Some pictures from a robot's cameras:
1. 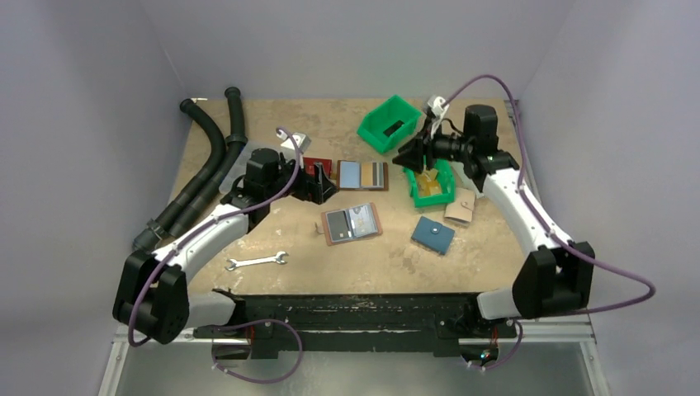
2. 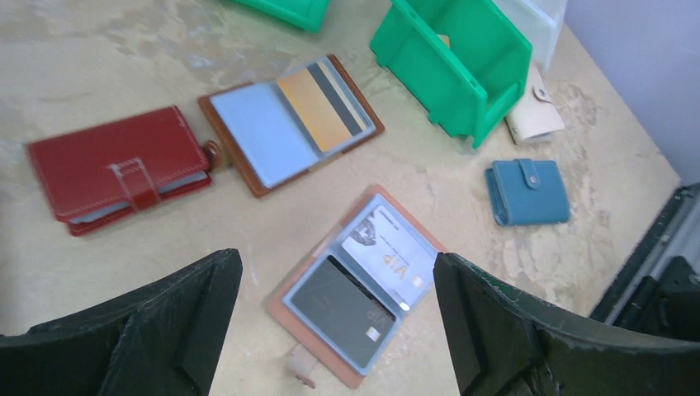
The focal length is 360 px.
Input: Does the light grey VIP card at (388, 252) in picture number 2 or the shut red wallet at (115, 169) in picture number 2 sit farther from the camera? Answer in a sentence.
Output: From the camera's viewpoint, the farther of the light grey VIP card at (388, 252) in picture number 2 and the shut red wallet at (115, 169) in picture number 2 is the light grey VIP card.
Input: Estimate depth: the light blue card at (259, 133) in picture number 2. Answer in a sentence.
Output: Seen from the camera, the light blue card at (259, 133) in picture number 2 lies at a depth of 32.1cm.
